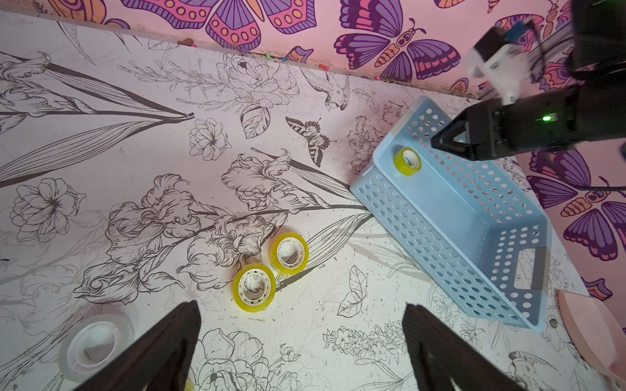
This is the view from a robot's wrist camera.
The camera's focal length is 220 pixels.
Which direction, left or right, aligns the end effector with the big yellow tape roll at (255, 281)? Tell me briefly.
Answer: For the big yellow tape roll at (255, 281), it's left.
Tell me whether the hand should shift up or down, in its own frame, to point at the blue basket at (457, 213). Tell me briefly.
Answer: Move the gripper down.
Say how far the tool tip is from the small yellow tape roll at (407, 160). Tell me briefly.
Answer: About 39.3 cm from the small yellow tape roll at (407, 160).
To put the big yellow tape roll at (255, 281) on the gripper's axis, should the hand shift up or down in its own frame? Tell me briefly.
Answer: Move down.
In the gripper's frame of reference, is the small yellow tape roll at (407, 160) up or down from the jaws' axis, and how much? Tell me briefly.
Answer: It's 5.1 cm down.
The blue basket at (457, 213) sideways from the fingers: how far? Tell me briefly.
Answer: Around 29.8 cm right.
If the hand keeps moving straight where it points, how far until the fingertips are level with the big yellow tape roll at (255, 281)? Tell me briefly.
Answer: That'd be 12.6 cm.
